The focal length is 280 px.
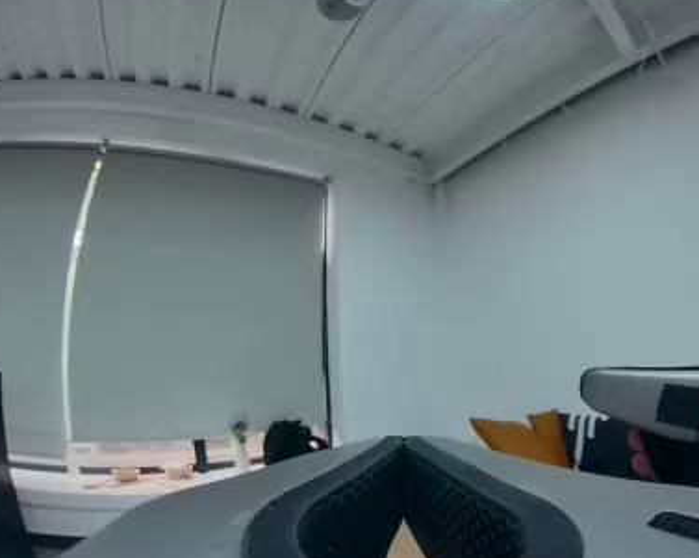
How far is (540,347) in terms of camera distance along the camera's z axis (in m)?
1.538

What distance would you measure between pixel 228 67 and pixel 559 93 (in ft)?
7.009

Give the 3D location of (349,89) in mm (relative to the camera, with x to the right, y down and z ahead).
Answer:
(-33, -1325, 1792)

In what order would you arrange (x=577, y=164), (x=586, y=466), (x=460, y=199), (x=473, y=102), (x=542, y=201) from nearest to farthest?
1. (x=586, y=466)
2. (x=577, y=164)
3. (x=542, y=201)
4. (x=473, y=102)
5. (x=460, y=199)

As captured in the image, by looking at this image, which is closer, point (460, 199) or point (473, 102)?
point (473, 102)

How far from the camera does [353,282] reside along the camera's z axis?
2.030 m

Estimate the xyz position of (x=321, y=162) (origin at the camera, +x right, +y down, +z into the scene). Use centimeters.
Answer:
(-23.3, -92.4, 216.8)

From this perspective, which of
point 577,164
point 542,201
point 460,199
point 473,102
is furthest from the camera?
point 460,199

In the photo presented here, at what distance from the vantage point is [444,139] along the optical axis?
225.3 centimetres

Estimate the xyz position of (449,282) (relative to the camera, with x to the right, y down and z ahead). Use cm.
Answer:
(88.1, 2.6, 236.7)

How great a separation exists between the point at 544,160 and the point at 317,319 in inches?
79.41

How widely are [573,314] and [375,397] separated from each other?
1.447 metres

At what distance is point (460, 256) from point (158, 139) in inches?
96.85

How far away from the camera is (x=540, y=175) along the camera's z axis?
166.0 centimetres

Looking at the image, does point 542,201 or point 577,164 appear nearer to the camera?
point 577,164

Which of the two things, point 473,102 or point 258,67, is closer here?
point 258,67

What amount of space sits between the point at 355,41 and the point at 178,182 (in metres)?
1.446

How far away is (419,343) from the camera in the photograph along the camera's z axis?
2.167 meters

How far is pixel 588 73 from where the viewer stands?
3.800ft

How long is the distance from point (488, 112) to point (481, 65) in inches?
18.57

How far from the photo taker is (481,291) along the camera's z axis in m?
2.043

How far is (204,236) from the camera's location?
182.5 cm

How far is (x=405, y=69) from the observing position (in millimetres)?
1591
